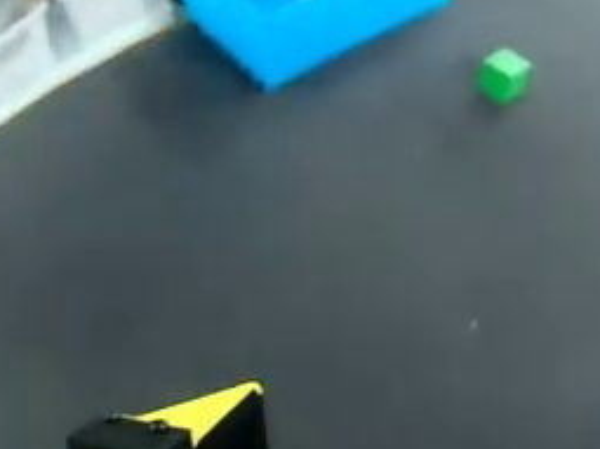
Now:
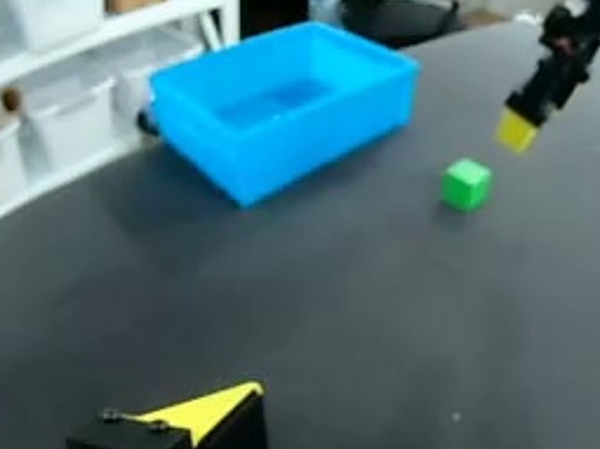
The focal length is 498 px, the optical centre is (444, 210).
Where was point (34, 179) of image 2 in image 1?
[63, 60]
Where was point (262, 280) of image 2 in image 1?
[284, 174]
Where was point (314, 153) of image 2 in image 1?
[345, 38]
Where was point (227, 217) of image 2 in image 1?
[251, 104]
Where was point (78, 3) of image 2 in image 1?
out of view
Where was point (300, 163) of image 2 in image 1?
[330, 48]
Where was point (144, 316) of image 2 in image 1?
[163, 213]
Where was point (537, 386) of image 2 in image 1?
[556, 304]
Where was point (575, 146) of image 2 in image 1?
out of view
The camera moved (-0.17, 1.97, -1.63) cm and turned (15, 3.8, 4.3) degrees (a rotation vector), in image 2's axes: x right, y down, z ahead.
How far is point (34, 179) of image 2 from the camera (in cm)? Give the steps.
Same point in image 1: (63, 60)
Lens distortion: too large to triangulate
Estimated depth ≈ 111.8 cm
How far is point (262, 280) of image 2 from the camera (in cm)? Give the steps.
Same point in image 1: (284, 174)
Lens distortion: too large to triangulate
Estimated depth ≈ 33.7 cm
